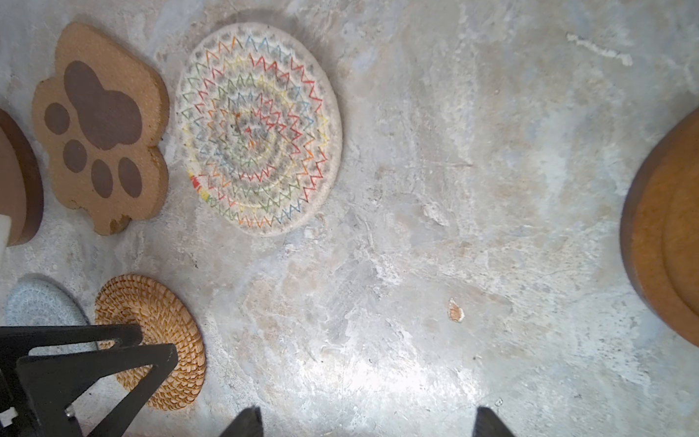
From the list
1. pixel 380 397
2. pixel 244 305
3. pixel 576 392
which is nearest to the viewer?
pixel 576 392

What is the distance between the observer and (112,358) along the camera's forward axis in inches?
8.48

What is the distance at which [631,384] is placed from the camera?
0.153m

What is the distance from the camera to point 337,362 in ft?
0.676

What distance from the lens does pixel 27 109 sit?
259 mm

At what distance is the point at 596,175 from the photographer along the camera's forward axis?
0.475 ft

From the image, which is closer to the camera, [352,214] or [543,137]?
[543,137]

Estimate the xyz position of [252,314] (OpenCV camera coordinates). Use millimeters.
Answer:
(-65, 61, 222)

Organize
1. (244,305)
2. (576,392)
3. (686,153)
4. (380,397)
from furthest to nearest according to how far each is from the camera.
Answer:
(244,305) > (380,397) > (576,392) > (686,153)

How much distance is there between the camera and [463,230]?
0.549 feet

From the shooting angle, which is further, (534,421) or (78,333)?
(78,333)

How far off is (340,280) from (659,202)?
152 millimetres

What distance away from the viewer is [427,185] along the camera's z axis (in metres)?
0.170

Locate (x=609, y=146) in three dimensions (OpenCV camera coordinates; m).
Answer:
(0.113, -0.028, 0.142)

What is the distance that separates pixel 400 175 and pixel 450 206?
0.030 m

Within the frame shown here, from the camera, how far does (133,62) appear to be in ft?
0.691

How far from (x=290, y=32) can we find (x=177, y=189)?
11.9cm

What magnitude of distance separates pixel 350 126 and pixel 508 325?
0.128 m

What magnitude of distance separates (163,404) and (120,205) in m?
0.150

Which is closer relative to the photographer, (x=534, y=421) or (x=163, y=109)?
(x=534, y=421)

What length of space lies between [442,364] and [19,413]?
0.761ft

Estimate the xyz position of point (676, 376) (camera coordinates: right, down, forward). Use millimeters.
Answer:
(153, 69, 146)

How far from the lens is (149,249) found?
0.243 metres
